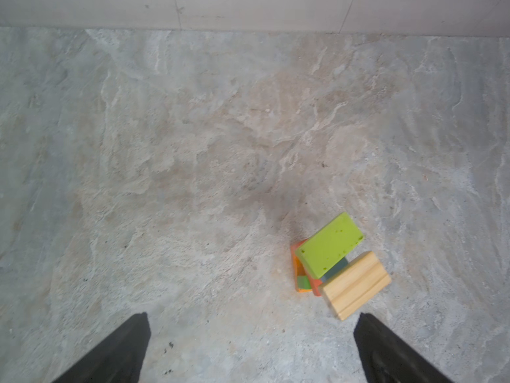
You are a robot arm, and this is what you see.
The green block at column 336, row 239 is how far from the camera?
0.208 m.
How far does the green block at column 336, row 239 extend at its longest?
0.063 m.
From end to end, how long is the brown block at column 354, row 286?
0.062 m.
